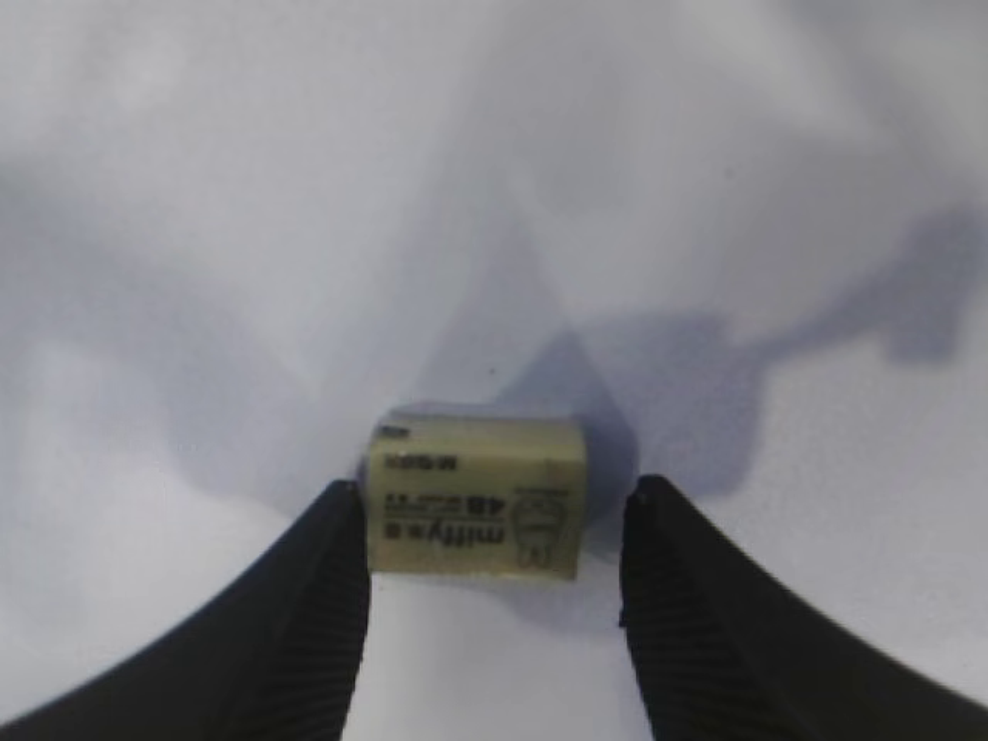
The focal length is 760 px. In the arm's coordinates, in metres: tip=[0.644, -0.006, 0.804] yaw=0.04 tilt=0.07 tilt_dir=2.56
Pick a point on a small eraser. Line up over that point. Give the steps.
Small eraser: pixel (476, 517)
Where the gripper would land: (490, 501)
Gap right in the picture ≈ -0.002 m
Gap up in the picture ≈ 0.004 m
Picture right, in the arm's axes = (cos(yaw), sin(yaw)) = (cos(0.04), sin(0.04)) = (0.999, 0.040)
Picture up, in the arm's axes = (-sin(yaw), cos(yaw)) = (-0.040, 0.999)
Move = gap right * picture right + gap up * picture up = -0.002 * (0.999, 0.040) + 0.004 * (-0.040, 0.999) = (-0.002, 0.004) m
Target = tip + move = (0.644, -0.006) + (-0.002, 0.004) = (0.642, -0.002) m
Length of the move = sqrt((-0.002)^2 + 0.004^2) = 0.004 m
Lined up before moving (within 0.02 m)? 0.004 < 0.02, so yes
